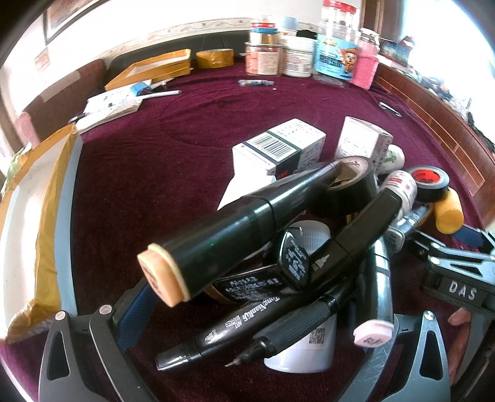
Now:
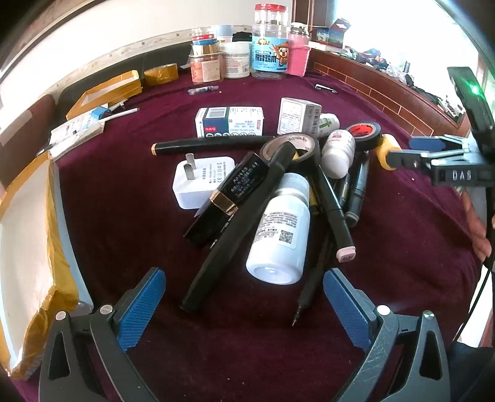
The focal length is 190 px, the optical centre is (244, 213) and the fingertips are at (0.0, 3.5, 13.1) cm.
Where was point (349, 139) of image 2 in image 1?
[409, 185]
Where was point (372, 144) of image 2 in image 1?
[434, 196]
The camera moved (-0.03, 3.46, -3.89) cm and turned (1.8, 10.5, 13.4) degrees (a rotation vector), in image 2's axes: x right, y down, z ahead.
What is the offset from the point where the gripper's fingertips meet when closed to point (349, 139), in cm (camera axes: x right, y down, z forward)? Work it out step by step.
Match in image 1: (409, 185)
Lens distortion: significant, but it mostly cancels in the depth
Corrected for the turn = (409, 185) rotated by (-1.8, -10.5, -13.4) degrees = (347, 165)
Shift in y = 165 − 139 = 26 px
Pixels from centre = 165 − 213 = -48 px
Depth = (focal length × move down − pixels from centre × move ahead) / shift = (190 × 3.46 − (-48) × (-3.89)) / 26 = (657.4 − 186.72) / 26 = 470.68 / 26 = 18.1 cm
Right of the camera ≈ 11.9 cm
Down from the camera ≈ -8.4 cm
From the fingertips = (right, down, depth) − fingertips = (11.9, -8.4, 18.1) − (0.0, 3.5, 13.1) = (11.9, -11.9, 5.0) cm
If I closed now, would that point be between the fingertips? no
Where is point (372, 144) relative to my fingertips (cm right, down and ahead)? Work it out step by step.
Match in image 1: (434, 196)
Lens distortion: significant, but it mostly cancels in the depth
Corrected for the turn = (434, 196) rotated by (-1.8, -10.5, -13.4) degrees = (367, 170)
Shift in y = 170 − 144 = 26 px
Pixels from centre = 170 − 213 = -43 px
Depth = (focal length × move down − pixels from centre × move ahead) / shift = (190 × 3.46 − (-43) × (-3.89)) / 26 = (657.4 − 167.27) / 26 = 490.13 / 26 = 18.9 cm
Right of the camera ≈ 16.1 cm
Down from the camera ≈ -8.6 cm
From the fingertips = (right, down, depth) − fingertips = (16.1, -8.6, 18.9) − (0.0, 3.5, 13.1) = (16.1, -12.1, 5.8) cm
If I closed now, would that point be between the fingertips? no
